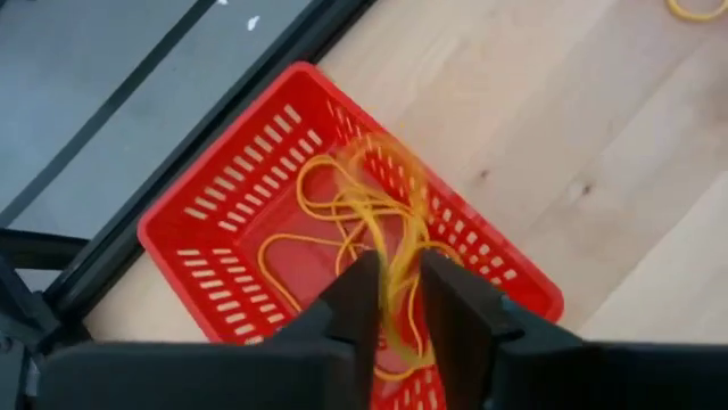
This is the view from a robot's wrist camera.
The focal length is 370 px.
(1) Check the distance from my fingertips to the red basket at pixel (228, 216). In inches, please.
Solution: Something like 5.0 inches.
